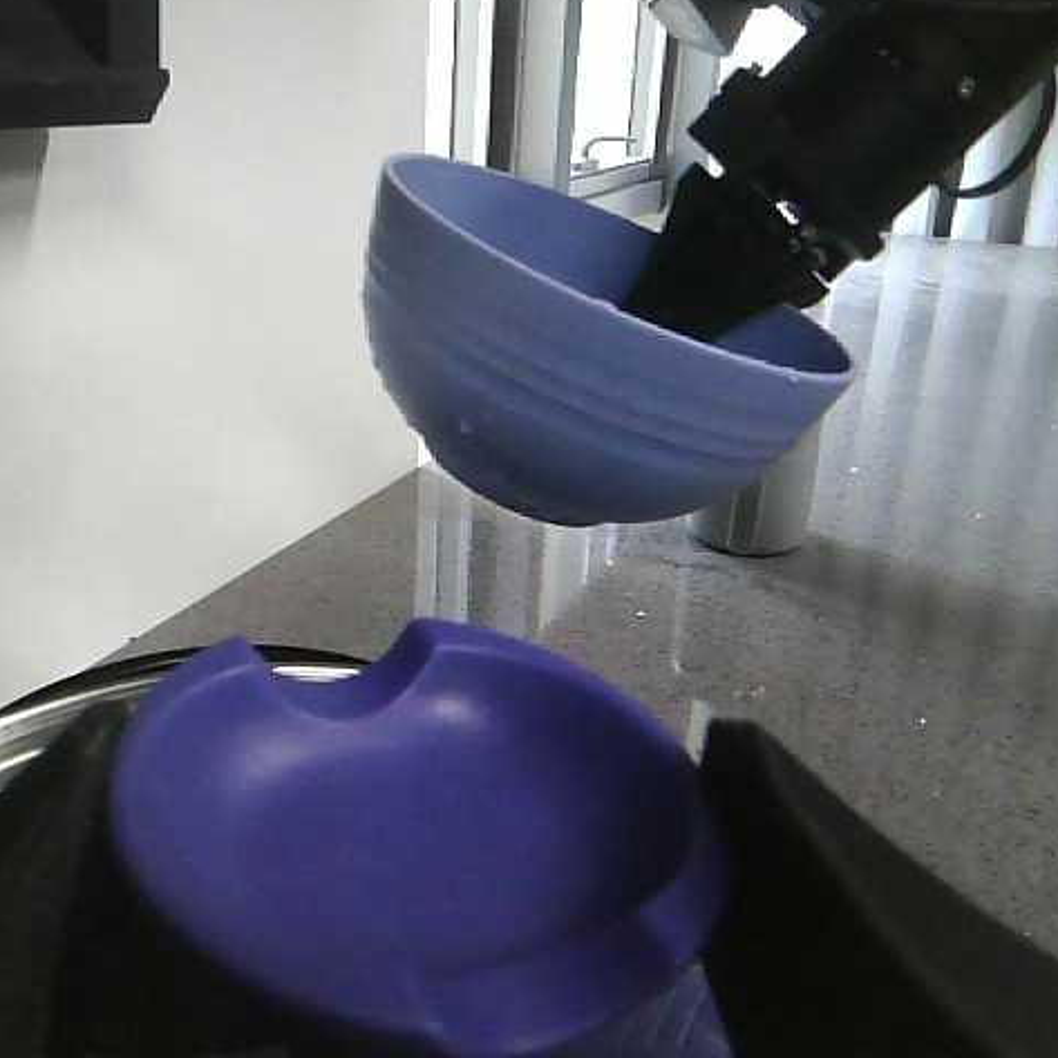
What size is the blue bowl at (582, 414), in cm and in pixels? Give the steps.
Actual size ≈ 12.9 cm
Opposite edges: (366, 257), (765, 469)
Apparent size = sqrt((765 - 366)^2 + (469 - 257)^2) = 452 px
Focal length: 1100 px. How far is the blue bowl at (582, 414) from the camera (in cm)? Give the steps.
Depth = focal length * actual size / apparent size = 1100 * 12.9 / 452 = 31.4 cm
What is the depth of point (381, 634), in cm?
67.2
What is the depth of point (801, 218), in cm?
35.5
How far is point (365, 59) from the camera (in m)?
0.748
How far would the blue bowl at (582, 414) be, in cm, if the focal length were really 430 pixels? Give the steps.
Depth = focal length * actual size / apparent size = 430 * 12.9 / 452 = 12.3 cm
